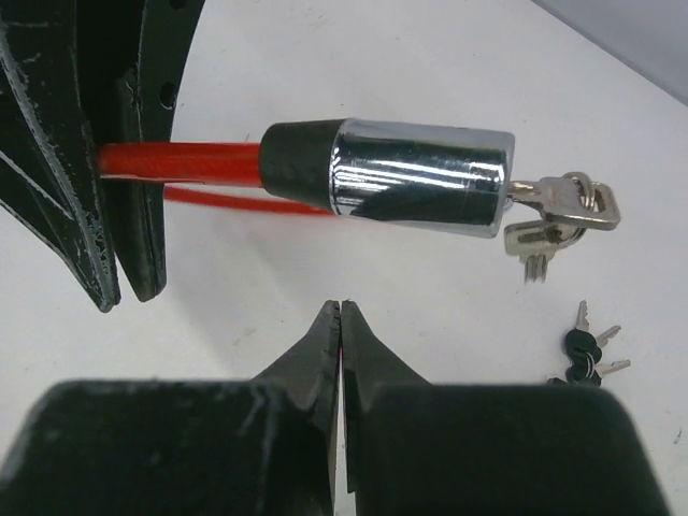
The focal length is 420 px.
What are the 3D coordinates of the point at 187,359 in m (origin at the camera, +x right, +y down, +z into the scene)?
(-0.125, 0.078, 0.329)

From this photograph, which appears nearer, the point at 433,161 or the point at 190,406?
the point at 190,406

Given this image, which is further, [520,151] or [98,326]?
[520,151]

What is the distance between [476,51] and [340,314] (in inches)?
18.08

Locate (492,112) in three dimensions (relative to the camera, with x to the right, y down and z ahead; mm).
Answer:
(155, -156, 437)

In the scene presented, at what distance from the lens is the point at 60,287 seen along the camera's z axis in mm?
356

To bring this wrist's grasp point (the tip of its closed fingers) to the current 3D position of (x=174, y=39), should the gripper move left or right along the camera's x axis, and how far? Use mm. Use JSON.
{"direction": "left", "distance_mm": 58}

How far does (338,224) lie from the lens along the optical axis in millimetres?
380

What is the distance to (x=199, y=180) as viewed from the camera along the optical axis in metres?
0.125

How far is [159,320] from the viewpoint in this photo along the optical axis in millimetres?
343

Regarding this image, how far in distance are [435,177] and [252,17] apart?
51.4 centimetres

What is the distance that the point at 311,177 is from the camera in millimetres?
102

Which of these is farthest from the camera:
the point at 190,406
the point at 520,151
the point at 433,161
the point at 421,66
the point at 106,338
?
the point at 421,66

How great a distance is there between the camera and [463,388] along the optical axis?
1.37 inches

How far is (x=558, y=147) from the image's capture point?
41.7 centimetres

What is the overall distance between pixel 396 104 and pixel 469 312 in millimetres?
235

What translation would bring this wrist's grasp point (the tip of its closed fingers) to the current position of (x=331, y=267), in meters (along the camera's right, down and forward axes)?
(-0.011, -0.012, 0.213)

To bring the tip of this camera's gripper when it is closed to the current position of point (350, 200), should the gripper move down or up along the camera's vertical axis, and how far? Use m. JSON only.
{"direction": "up", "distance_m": 0.032}

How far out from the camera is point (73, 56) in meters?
0.125

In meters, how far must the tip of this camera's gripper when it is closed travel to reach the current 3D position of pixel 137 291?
0.091

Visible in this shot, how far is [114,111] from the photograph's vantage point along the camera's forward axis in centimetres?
14.8

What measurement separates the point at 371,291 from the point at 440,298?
0.189 feet

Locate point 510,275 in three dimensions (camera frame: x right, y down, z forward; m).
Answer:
(0.141, 0.013, 0.358)

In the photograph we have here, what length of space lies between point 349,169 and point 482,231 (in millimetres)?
34

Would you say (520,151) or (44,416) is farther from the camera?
(520,151)

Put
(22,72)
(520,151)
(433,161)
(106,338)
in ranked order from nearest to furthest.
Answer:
(433,161)
(22,72)
(106,338)
(520,151)

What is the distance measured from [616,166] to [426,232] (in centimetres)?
20.7
